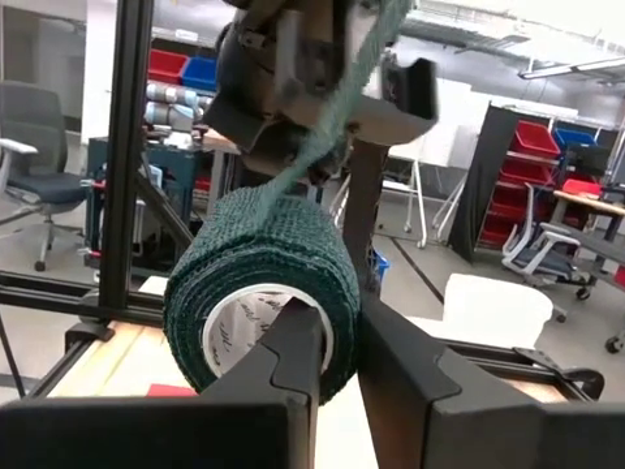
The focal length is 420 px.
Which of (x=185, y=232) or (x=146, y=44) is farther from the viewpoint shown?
(x=185, y=232)

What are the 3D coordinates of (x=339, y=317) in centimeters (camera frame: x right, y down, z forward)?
(0.6, 1.8, 9.2)

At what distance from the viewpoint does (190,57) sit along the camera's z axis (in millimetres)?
3980

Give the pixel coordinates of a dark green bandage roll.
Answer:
(259,302)

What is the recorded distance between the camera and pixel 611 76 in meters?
4.693

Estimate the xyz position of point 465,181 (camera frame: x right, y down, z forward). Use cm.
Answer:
(168.5, -58.1, 467.9)

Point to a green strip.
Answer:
(320,143)

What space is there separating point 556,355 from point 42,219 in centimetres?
383.3

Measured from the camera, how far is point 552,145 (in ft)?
13.928

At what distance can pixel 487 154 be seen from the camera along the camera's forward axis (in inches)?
174.36

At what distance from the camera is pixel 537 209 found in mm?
3776

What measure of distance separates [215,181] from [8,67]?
3107 mm

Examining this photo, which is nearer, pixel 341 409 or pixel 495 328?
pixel 341 409

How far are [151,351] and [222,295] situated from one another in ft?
1.788

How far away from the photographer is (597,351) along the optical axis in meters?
2.905

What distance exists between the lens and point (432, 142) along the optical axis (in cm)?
480.4

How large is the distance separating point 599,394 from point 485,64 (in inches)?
195.86

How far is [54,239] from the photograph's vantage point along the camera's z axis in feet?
9.347

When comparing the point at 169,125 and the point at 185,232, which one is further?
the point at 169,125
